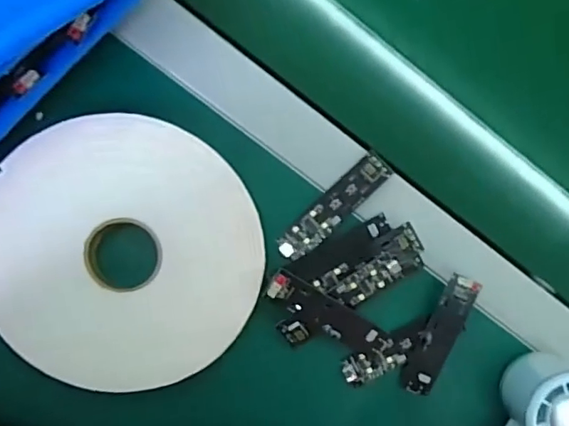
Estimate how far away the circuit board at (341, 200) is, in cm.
35.9
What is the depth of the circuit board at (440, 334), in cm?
36.9
